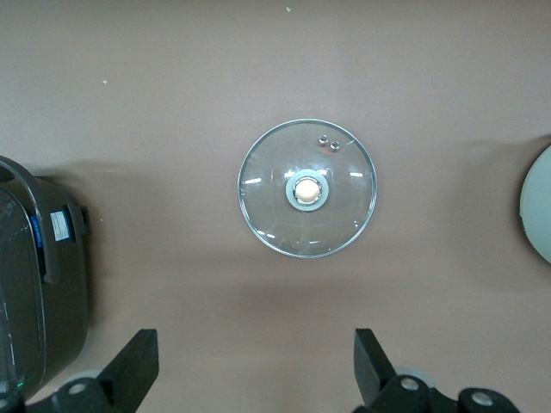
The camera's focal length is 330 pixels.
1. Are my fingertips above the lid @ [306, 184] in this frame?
no
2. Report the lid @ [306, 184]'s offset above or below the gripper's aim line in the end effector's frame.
71 mm up
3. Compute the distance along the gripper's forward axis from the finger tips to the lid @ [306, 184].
about 381 mm
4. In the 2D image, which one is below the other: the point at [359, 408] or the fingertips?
the point at [359, 408]
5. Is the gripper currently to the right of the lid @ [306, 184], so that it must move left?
no
